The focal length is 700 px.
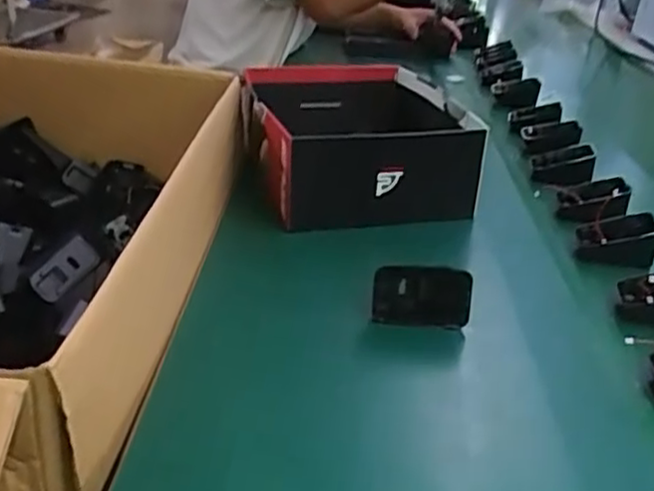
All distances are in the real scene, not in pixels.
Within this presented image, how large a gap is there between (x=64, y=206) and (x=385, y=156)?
0.340 meters

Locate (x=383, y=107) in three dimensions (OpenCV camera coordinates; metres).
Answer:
(0.065, -0.158, 0.807)

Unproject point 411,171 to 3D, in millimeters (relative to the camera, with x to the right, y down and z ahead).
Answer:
(77, -68, 647)

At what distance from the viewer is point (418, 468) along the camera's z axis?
398mm

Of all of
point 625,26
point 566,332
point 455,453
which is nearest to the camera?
point 455,453

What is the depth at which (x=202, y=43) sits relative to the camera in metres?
1.163

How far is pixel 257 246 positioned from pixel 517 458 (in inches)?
11.93

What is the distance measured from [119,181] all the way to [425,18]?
2.784 feet

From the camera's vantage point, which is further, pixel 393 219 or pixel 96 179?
pixel 96 179

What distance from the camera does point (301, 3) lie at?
1.245 meters

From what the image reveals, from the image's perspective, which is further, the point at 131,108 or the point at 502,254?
the point at 131,108

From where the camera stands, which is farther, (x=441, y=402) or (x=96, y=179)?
(x=96, y=179)

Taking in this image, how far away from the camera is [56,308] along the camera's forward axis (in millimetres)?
623

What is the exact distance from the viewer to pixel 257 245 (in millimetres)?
624

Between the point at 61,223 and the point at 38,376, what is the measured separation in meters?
0.416

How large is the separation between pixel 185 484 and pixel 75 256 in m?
0.290

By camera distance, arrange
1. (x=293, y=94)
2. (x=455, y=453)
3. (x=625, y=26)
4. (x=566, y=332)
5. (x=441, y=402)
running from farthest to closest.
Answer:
(x=625, y=26) → (x=293, y=94) → (x=566, y=332) → (x=441, y=402) → (x=455, y=453)

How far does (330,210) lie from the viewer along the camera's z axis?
0.653m

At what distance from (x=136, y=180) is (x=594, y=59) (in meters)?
1.588

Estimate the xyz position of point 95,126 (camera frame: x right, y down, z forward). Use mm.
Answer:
(-292, -150, 886)

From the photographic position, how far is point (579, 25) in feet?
6.773

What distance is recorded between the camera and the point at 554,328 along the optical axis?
1.685ft

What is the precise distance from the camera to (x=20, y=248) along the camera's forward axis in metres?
0.665
